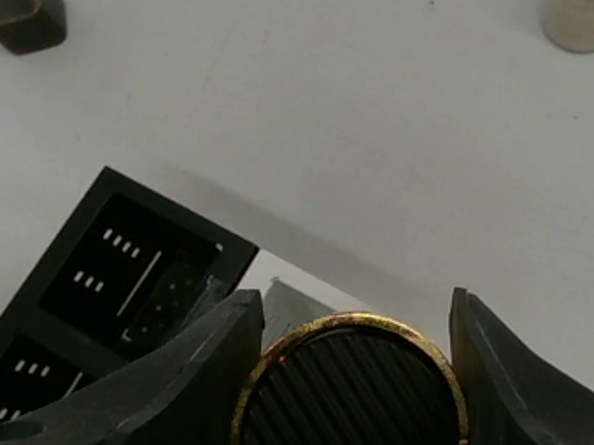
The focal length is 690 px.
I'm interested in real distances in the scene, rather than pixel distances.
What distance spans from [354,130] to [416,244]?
10.5 centimetres

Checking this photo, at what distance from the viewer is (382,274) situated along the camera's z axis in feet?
1.614

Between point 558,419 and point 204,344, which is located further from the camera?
point 204,344

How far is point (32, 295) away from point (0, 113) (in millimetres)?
270

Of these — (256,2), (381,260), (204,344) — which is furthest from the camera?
(256,2)

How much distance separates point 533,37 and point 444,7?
78 millimetres

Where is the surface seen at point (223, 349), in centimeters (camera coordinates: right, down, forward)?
(-1.2, 2.1, 11.4)

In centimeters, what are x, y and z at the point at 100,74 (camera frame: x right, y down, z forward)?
(-16.2, -12.4, 60.1)

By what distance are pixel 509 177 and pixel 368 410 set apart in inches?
16.18

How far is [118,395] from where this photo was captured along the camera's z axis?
0.091 m

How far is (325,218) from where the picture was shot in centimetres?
51.6

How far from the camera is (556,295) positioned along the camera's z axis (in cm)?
46.0

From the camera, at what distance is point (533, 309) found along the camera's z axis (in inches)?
18.10

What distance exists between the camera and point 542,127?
50.2 cm

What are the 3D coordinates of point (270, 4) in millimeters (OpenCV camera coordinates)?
(-21, -185, 591)

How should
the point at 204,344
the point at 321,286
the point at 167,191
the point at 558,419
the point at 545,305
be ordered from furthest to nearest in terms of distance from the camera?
the point at 167,191
the point at 545,305
the point at 321,286
the point at 204,344
the point at 558,419

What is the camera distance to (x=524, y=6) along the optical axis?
540 mm

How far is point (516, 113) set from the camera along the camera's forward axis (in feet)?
1.676

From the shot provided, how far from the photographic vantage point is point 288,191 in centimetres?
52.9

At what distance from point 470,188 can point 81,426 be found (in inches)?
17.68

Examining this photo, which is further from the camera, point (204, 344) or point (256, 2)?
point (256, 2)

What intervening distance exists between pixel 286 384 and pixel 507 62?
0.468m

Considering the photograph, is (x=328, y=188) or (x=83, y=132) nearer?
(x=328, y=188)
